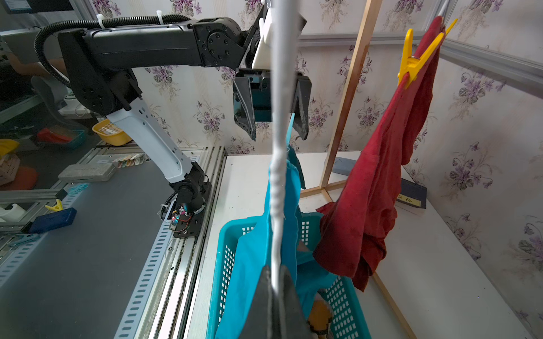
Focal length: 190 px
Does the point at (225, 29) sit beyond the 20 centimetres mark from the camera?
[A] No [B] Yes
[B] Yes
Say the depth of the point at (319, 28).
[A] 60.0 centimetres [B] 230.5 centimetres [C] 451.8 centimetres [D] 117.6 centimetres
[A] 60.0 centimetres
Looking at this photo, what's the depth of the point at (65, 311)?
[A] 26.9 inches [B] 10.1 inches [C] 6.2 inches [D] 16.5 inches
[D] 16.5 inches
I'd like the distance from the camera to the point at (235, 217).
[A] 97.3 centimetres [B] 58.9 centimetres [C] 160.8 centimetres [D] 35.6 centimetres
[B] 58.9 centimetres
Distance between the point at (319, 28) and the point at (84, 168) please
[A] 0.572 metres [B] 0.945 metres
[B] 0.945 metres
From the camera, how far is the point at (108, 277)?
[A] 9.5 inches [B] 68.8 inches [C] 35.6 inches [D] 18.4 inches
[D] 18.4 inches
